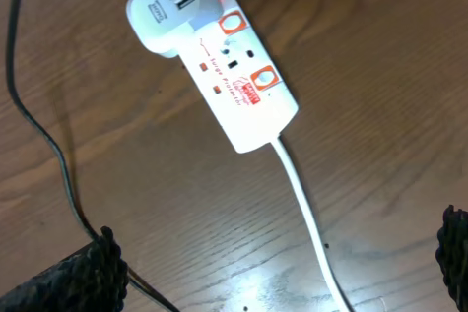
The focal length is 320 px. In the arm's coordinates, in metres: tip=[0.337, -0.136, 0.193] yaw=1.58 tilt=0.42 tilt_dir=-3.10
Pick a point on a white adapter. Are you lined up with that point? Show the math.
White adapter: at (192, 26)
Spot straight below the gripper: (274, 172)
Offset right in the picture ≈ -0.062 m
Offset up in the picture ≈ 0.117 m
Picture right, in the arm's axes = (cos(yaw), sin(yaw)) = (cos(1.58), sin(1.58)) = (-0.009, 1.000)
Picture up, in the arm's axes = (-sin(yaw), cos(yaw)) = (-1.000, -0.009)
Move = offset right × picture right + offset up × picture up = -0.062 × (-0.009, 1.000) + 0.117 × (-1.000, -0.009) = (-0.116, -0.063) m
New position = tip + move = (0.337, -0.136) + (-0.116, -0.063) = (0.221, -0.199) m
Distance to move = √((-0.116)² + (-0.063)²) = 0.132 m
Lined up (within 0.02 m)? 0.132 ≥ 0.02, so no
